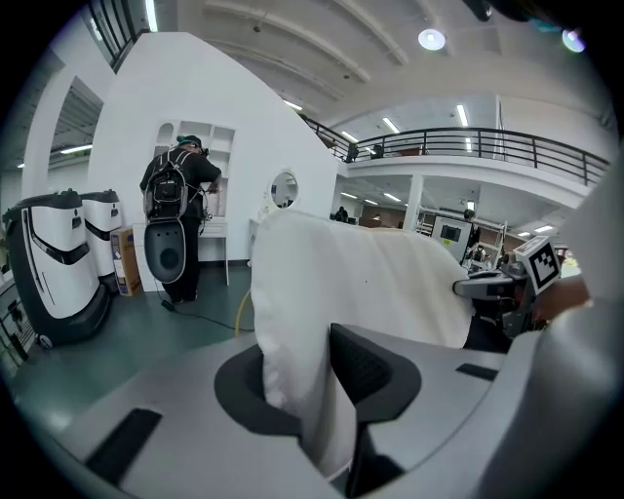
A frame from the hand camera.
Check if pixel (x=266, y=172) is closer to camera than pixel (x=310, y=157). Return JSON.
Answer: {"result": true}
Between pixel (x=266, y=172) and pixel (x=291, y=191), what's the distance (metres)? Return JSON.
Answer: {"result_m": 0.47}
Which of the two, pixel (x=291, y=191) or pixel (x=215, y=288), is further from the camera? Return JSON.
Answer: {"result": "pixel (x=291, y=191)"}
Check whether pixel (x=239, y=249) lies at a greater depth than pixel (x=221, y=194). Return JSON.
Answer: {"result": true}
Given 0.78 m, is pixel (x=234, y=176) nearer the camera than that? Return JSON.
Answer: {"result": false}
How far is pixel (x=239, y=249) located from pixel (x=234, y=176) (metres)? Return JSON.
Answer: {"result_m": 0.99}
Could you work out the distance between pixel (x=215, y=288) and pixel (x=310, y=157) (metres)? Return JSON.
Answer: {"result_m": 2.32}
